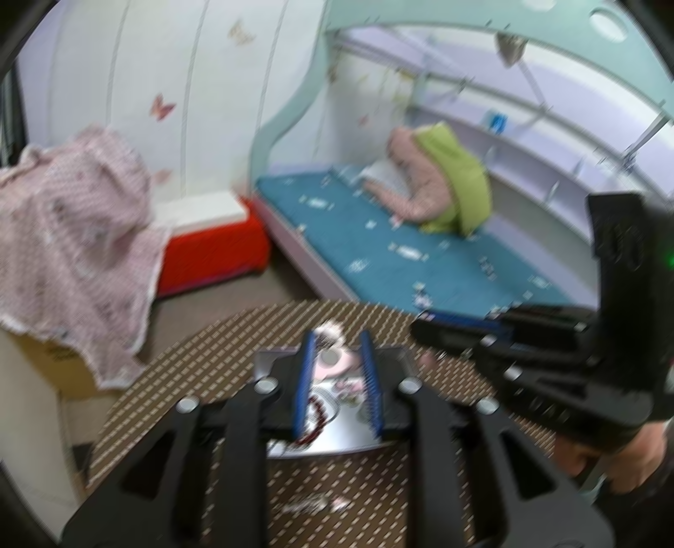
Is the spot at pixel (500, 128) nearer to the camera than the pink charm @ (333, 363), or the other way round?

the pink charm @ (333, 363)

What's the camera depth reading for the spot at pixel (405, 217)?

~49.9 inches

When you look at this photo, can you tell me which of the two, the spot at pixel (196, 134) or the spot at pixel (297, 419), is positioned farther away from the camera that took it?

the spot at pixel (196, 134)

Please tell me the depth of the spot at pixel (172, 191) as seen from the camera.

~43.2 inches

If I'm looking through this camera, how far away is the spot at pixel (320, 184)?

~56.7 inches

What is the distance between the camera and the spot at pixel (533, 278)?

~45.5 inches

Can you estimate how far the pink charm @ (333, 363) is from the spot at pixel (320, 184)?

~56.2 inches

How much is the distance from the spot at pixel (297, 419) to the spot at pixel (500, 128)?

~68.3 inches

